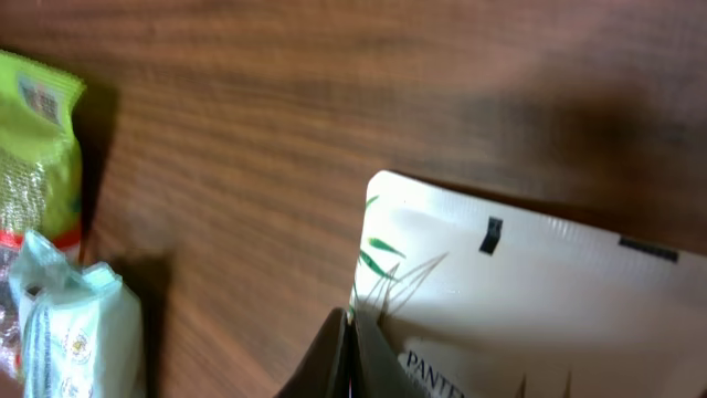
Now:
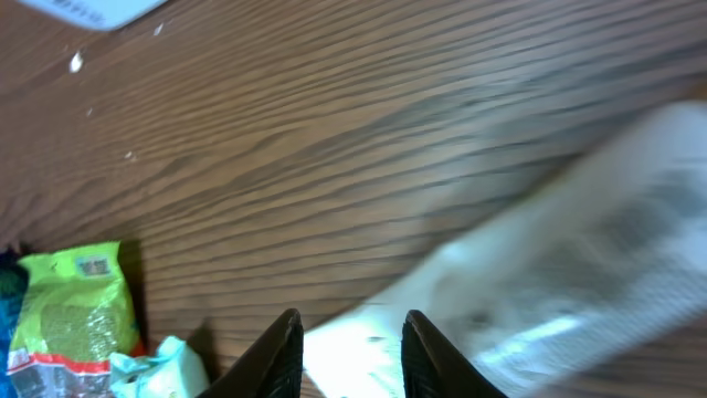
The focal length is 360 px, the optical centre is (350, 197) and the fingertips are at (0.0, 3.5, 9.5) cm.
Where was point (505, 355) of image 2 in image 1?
out of view
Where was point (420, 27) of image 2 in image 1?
out of view
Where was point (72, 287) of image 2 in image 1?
[7, 113]
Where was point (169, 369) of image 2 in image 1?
[85, 311]
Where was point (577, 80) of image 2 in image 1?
out of view
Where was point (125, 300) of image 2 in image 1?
[69, 171]
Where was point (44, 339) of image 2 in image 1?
out of view
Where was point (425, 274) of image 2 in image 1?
out of view
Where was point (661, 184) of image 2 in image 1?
out of view
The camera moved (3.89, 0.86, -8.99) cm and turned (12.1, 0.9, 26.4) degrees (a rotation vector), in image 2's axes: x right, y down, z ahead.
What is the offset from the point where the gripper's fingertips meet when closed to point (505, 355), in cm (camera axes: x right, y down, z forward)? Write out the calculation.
In image 1: out of view, so can't triangulate
Depth ≈ 15.4 cm
Right of the camera = (x − centre x) × depth / focal length = (505 − 350) × 15.4 / 360 = 6.6 cm
Down from the camera = (y − centre y) × depth / focal length = (355 − 197) × 15.4 / 360 = 6.8 cm
From the fingertips = (right, down, depth) − fingertips = (6.6, 6.8, 15.4) − (0.0, 3.5, 9.5) = (6.6, 3.3, 5.9) cm
Would the fingertips close on that exact spot? no
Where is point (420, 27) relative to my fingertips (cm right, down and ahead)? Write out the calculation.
In image 1: out of view, so can't triangulate
Depth ≈ 15.4 cm
Right of the camera = (x − centre x) × depth / focal length = (420 − 350) × 15.4 / 360 = 3.0 cm
Down from the camera = (y − centre y) × depth / focal length = (27 − 197) × 15.4 / 360 = -7.3 cm
From the fingertips = (right, down, depth) − fingertips = (3.0, -7.3, 15.4) − (0.0, 3.5, 9.5) = (3.0, -10.8, 5.9) cm
Would the fingertips close on that exact spot? no
